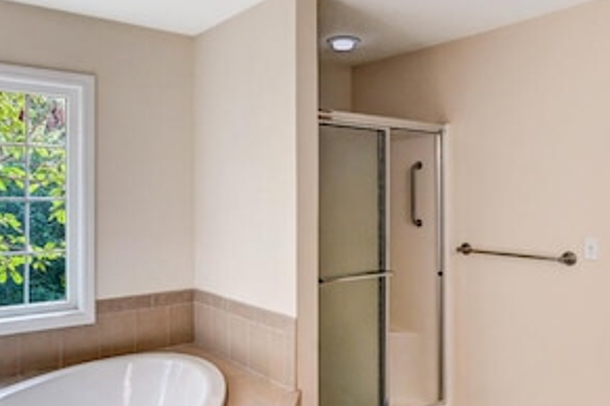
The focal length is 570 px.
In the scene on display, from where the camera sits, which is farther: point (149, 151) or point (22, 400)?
point (149, 151)

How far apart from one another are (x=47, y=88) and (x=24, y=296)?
3.33 feet

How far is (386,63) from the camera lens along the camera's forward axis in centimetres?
360

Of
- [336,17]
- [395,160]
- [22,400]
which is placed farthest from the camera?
[395,160]

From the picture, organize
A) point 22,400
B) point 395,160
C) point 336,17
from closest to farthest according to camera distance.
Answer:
point 22,400, point 336,17, point 395,160

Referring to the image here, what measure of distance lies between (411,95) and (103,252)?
1977 mm

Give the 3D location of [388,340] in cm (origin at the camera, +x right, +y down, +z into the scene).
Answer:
(44, 74, 306)

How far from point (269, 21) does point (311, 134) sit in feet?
1.84

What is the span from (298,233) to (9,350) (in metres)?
1.46

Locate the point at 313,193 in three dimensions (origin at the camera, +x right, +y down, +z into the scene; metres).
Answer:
(0.03, -0.04, 2.44)

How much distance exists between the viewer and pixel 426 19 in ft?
9.30

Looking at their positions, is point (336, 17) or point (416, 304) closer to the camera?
point (336, 17)

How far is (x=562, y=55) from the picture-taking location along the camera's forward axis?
2708mm

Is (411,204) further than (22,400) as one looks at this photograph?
Yes

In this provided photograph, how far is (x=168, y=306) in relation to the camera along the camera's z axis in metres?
3.05

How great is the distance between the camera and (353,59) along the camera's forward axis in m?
3.62

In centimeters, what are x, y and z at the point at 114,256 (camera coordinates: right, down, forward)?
(-98, 27, 286)

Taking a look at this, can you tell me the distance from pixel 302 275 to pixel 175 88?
4.42 feet

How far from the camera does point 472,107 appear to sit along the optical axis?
3.10 meters

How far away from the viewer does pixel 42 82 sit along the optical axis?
2645 millimetres

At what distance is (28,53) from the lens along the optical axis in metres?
2.61

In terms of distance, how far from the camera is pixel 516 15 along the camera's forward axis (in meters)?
2.80

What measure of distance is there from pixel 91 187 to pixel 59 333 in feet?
2.39
